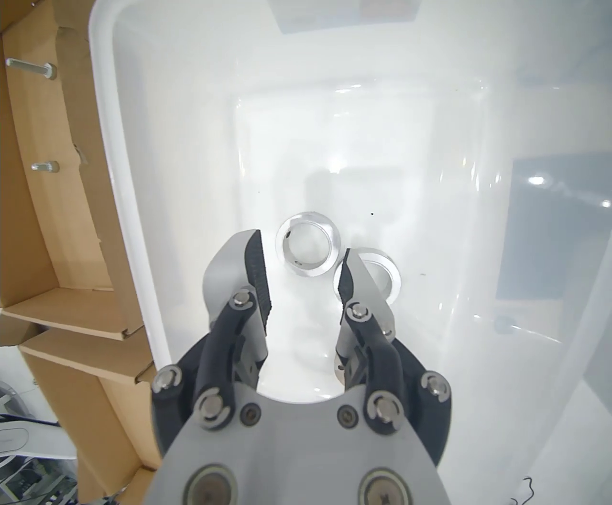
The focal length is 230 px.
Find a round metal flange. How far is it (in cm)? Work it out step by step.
Pixel: (317, 220)
Endpoints: (287, 220), (331, 268)
Size in pixels = sqrt((331 - 287)^2 + (268 - 220)^2) = 65 px
Real size: about 4.9 cm
Distance from the camera = focal length * real size / size in pixels = 230 * 4.9 / 65 = 17.3 cm
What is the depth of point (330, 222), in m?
0.17
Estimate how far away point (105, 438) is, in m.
0.33
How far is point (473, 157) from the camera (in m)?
0.14
